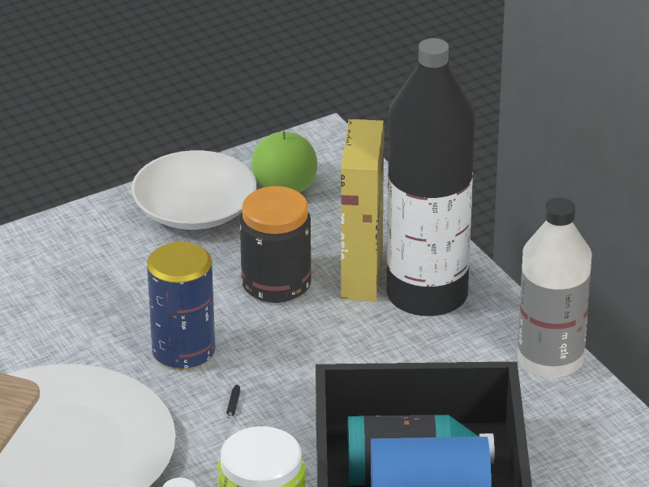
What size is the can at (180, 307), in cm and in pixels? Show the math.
True span ≈ 13.3 cm
Edge pixels: (178, 242), (183, 368)
Span in the image = √((183 − 178)² + (368 − 242)²) = 126 px
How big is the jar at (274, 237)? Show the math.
True span ≈ 12.4 cm
Edge pixels: (274, 186), (276, 302)
Span in the image = √((276 − 274)² + (302 − 186)²) = 116 px
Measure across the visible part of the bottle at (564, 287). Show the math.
True span ≈ 6.9 cm
Edge pixels: (520, 285), (589, 289)
Span in the image = √((589 − 520)² + (289 − 285)²) = 69 px
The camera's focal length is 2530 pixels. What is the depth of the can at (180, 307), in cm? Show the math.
Distance from the camera = focal length × true span ÷ span in the image = 2530 × 13.3 ÷ 126 = 267.1 cm
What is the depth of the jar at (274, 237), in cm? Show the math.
Distance from the camera = focal length × true span ÷ span in the image = 2530 × 12.4 ÷ 116 = 270.4 cm
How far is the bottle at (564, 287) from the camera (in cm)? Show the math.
Distance from the camera = focal length × true span ÷ span in the image = 2530 × 6.9 ÷ 69 = 253.0 cm
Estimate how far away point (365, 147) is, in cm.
262.9
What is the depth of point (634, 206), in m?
2.939
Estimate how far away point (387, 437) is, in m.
2.428
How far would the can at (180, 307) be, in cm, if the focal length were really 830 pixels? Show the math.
Distance from the camera = focal length × true span ÷ span in the image = 830 × 13.3 ÷ 126 = 87.6 cm
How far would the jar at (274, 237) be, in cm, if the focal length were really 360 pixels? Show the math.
Distance from the camera = focal length × true span ÷ span in the image = 360 × 12.4 ÷ 116 = 38.5 cm
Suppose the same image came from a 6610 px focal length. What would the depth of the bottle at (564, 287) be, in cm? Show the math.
Distance from the camera = focal length × true span ÷ span in the image = 6610 × 6.9 ÷ 69 = 661.0 cm
